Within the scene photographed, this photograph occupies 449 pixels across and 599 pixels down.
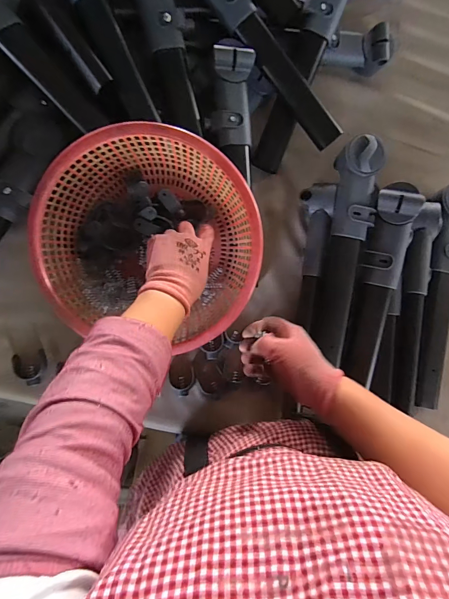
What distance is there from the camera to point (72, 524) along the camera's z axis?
22.7 centimetres

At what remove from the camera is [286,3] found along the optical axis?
0.54 m

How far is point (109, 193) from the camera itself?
1.774 feet

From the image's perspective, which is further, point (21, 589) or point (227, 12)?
point (227, 12)

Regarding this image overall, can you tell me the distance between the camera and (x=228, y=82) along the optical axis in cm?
52.3

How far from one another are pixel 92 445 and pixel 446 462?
0.30 metres

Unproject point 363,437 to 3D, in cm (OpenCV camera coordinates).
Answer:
(14.5, 14.2, 34.5)

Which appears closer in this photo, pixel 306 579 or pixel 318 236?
pixel 306 579

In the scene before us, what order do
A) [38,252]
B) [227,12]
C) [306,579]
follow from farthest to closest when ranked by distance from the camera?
1. [227,12]
2. [38,252]
3. [306,579]

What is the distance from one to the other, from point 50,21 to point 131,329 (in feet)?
1.55

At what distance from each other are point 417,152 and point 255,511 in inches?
27.91

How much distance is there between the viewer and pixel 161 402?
54.4 cm

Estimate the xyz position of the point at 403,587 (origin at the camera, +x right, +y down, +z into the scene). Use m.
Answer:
(0.089, 0.142, 0.165)

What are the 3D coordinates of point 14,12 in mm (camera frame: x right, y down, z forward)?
(-290, -401, 481)

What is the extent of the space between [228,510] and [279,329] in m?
0.25

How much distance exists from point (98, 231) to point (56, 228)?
5.3cm

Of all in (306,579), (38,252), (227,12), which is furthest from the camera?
(227,12)

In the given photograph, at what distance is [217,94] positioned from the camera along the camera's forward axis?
533 millimetres

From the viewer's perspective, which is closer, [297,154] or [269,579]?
[269,579]

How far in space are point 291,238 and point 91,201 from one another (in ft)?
1.09

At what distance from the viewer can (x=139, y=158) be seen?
1.622ft

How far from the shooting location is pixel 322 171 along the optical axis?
59.6cm

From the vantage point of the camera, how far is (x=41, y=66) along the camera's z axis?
48.4cm
